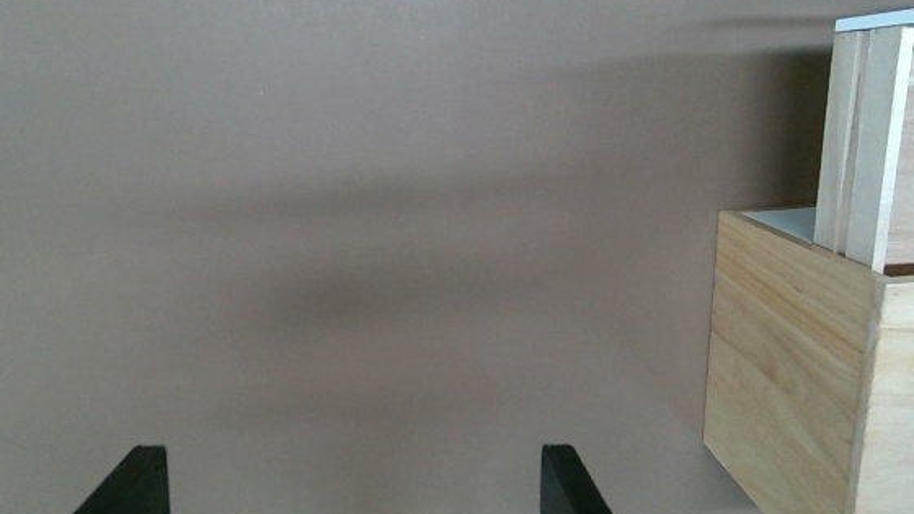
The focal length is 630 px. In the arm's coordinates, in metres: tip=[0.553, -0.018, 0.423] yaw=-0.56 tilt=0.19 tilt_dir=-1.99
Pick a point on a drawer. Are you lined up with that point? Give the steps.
Drawer: pixel (869, 139)
Going straight down, the gripper lands at: (371, 161)
Gap right in the picture ≈ 0.346 m
Gap up in the picture ≈ 0.035 m
Picture right, in the arm's axes = (cos(yaw), sin(yaw)) = (cos(-0.56), sin(-0.56)) = (0.847, -0.531)
Picture up, in the arm's axes = (-sin(yaw), cos(yaw)) = (0.531, 0.847)
Move = gap right × picture right + gap up × picture up = 0.346 × (0.847, -0.531) + 0.035 × (0.531, 0.847) = (0.312, -0.154) m
Goal = tip + move = (0.553, -0.018) + (0.312, -0.154) = (0.865, -0.172) m
Length of the move = √(0.312² + (-0.154)²) = 0.348 m
Lined up (within 0.02 m)? 0.348 ≥ 0.02, so no
